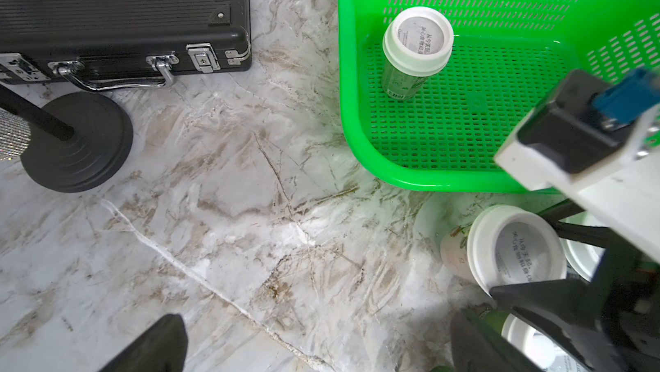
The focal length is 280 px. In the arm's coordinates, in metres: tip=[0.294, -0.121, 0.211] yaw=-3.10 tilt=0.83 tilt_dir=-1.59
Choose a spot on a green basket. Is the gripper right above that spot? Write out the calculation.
Green basket: at (347, 83)
Going straight down, the gripper lands at: (304, 292)
Error right in the picture ≈ 0.035 m
Error up in the picture ≈ 0.163 m
Picture right, in the arm's axes = (cos(yaw), sin(yaw)) = (cos(-3.10), sin(-3.10)) = (-0.999, -0.042)
Picture up, in the arm's axes = (-sin(yaw), cos(yaw)) = (0.042, -0.999)
Move = error right × picture right + error up × picture up = 0.035 × (-0.999, -0.042) + 0.163 × (0.042, -0.999) = (-0.028, -0.164) m
Target = tip + move = (0.294, -0.121) + (-0.028, -0.164) = (0.266, -0.285) m
Distance to move = √((-0.028)² + (-0.164)²) = 0.166 m
Lined up (within 0.02 m)? 0.166 ≥ 0.02, so no
